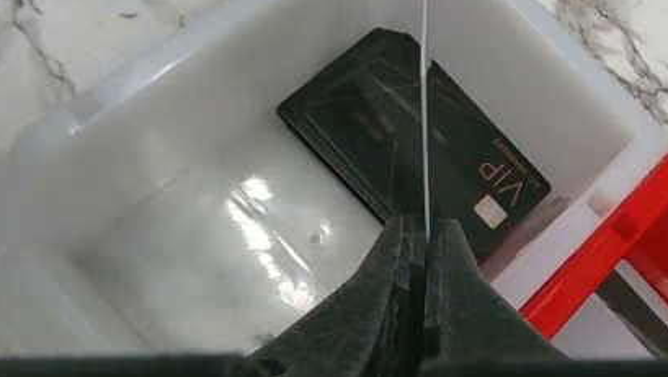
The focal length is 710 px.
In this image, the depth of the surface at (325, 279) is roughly 26.4 cm.
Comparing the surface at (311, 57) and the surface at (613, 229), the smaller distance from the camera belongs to the surface at (613, 229).
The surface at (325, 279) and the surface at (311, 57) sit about 8.0 cm from each other.
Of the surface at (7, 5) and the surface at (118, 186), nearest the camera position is the surface at (118, 186).
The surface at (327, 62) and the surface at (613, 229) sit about 13.0 cm from each other.
